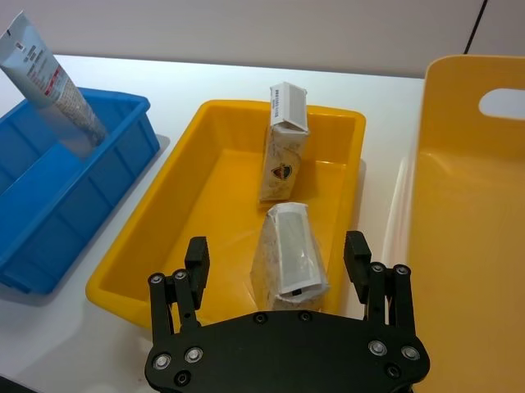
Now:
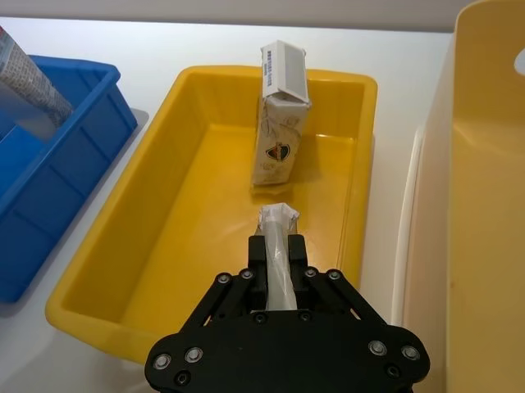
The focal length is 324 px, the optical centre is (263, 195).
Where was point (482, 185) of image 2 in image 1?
[457, 206]
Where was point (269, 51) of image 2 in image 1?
[277, 90]
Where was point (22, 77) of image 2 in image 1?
[72, 104]
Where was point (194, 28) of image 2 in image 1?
[211, 68]
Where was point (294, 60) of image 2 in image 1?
[297, 97]
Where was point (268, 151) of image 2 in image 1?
[273, 171]
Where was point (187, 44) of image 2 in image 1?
[205, 81]
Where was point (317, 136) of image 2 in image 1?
[316, 162]
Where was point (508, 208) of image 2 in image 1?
[479, 226]
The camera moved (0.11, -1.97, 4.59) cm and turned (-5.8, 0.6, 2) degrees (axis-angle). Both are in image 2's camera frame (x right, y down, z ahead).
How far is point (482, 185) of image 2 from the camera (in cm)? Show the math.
In image 1: (457, 206)
Lens distortion: small
Corrected for the turn = (457, 206) rotated by (5.8, -0.6, -2) degrees = (453, 166)
Parallax in x = 453 - 482 = -29 px
Pixels from centre = 453 - 263 = 190 px
Depth = (focal length * move right - pixels from centre * move ahead) / parallax = (324 * 0.11 - 190 * 4.59) / (-29) = (35.64 - 872.1) / (-29) = -836.46 / (-29) = 28.8 cm
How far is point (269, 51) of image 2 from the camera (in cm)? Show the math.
In image 1: (277, 90)
Lens distortion: small
Corrected for the turn = (277, 90) rotated by (5.8, -0.6, -2) degrees = (270, 52)
Parallax in x = 270 - 269 = 1 px, too small to triangulate
Estimated depth: about 23.8 cm
